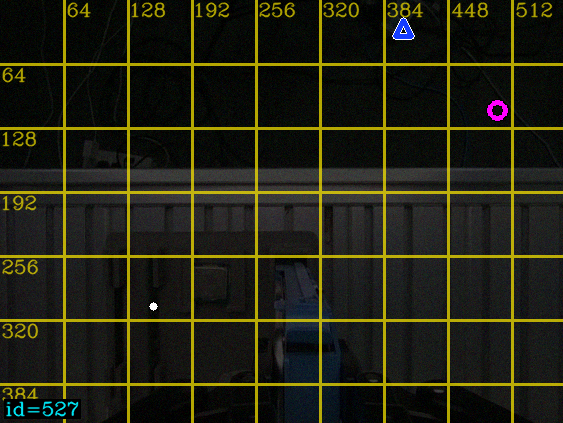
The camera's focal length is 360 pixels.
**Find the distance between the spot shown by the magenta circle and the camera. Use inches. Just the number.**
47.3

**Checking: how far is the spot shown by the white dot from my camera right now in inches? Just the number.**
13.0

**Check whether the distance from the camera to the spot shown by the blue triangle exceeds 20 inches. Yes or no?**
Yes.

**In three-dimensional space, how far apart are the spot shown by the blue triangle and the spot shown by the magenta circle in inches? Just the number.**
16.8

